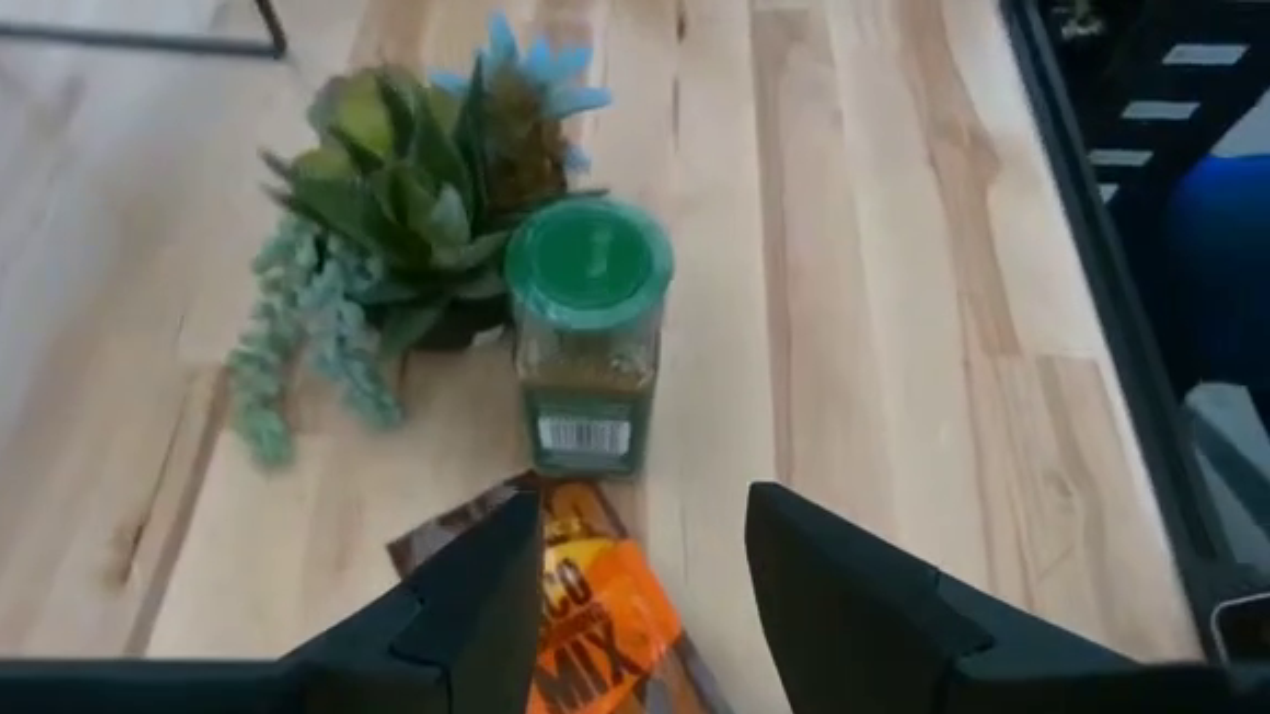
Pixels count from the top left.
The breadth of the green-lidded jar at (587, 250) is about 38 mm.
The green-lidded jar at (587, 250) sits 188 mm from the camera.
